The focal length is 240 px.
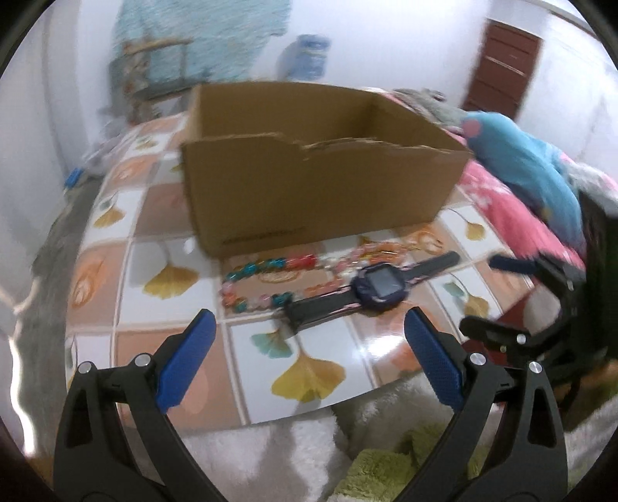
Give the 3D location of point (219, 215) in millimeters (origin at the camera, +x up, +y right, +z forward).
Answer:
(24, -72, 178)

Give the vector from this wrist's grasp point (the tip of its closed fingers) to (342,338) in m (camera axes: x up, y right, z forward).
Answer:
(-0.037, 0.025, 0.045)

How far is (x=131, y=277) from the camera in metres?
0.170

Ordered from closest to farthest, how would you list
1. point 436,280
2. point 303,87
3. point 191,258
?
point 191,258, point 436,280, point 303,87

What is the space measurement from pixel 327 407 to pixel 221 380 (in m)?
0.075

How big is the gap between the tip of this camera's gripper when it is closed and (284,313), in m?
0.058

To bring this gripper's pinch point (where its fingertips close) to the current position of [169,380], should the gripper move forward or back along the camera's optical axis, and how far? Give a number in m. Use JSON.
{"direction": "back", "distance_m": 0.070}

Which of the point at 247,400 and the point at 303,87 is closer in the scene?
the point at 247,400

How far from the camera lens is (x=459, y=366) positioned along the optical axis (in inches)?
2.43

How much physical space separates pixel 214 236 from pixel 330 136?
0.905 feet

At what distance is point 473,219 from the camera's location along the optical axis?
1.032 feet

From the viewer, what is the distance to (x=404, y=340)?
0.590 ft

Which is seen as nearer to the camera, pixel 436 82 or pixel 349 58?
pixel 349 58

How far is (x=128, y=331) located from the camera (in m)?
0.139

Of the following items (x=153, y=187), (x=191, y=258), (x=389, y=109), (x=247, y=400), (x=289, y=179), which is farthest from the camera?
(x=389, y=109)

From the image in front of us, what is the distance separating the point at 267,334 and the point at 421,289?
0.509 ft

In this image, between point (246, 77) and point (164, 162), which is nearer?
point (164, 162)

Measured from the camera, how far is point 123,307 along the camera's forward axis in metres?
0.150

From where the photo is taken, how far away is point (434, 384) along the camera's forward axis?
0.070m

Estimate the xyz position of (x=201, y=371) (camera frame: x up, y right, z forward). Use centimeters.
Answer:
(-8.8, -7.6, 13.7)

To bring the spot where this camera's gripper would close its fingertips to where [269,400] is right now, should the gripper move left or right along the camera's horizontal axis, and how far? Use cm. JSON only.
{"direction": "left", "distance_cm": 2.8}

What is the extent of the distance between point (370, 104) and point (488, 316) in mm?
364

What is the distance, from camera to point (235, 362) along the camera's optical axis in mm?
148

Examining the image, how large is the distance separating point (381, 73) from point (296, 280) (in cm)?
227.0

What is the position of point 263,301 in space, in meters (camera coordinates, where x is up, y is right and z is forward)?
(-0.045, -0.038, 0.186)

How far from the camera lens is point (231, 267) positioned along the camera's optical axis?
0.664 ft

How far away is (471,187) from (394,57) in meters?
2.017
